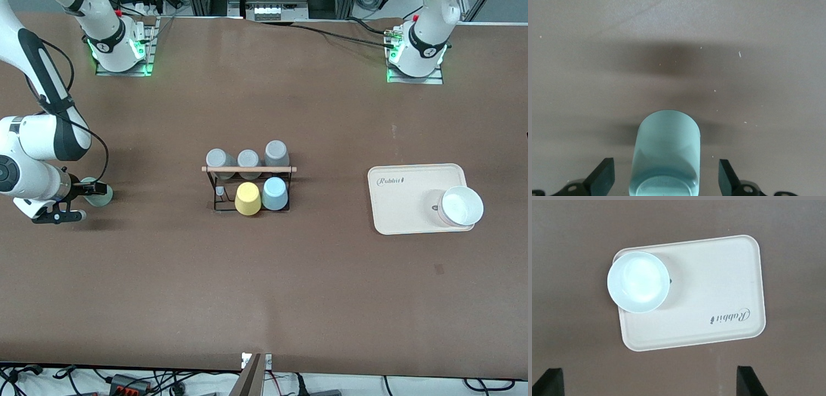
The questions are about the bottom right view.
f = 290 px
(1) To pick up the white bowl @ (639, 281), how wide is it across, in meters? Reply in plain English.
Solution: The width of the white bowl @ (639, 281) is 0.120 meters.
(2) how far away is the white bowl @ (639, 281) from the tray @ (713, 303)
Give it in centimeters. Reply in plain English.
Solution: The tray @ (713, 303) and the white bowl @ (639, 281) sit about 16.3 centimeters from each other.
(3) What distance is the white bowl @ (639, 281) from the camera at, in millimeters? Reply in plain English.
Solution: The white bowl @ (639, 281) lies at roughly 593 millimeters from the camera.
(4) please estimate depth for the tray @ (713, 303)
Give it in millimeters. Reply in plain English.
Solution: From the viewpoint of this photo, the tray @ (713, 303) is 618 millimeters away.
